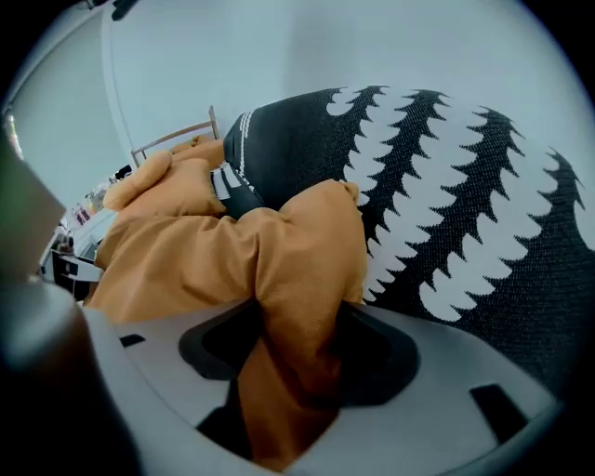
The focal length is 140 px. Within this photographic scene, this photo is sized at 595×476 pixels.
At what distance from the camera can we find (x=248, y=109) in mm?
530

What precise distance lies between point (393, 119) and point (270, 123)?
1.003 feet

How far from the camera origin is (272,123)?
0.27m

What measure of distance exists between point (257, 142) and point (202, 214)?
262 mm

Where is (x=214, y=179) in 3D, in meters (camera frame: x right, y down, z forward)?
(-0.409, -0.278, 0.602)

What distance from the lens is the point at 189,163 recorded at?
39.1cm

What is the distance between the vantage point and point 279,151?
267mm

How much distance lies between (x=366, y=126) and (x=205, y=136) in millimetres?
1142

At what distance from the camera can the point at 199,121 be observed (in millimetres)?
874

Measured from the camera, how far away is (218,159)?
679 mm

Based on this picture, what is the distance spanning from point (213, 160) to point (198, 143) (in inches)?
11.63

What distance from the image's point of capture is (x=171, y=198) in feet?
0.85

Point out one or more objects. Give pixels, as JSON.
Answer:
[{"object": "patterned seat", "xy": [465, 194]}]

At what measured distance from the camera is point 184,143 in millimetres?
722

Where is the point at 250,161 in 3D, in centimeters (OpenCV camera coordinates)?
(-17.1, -27.2, 45.8)
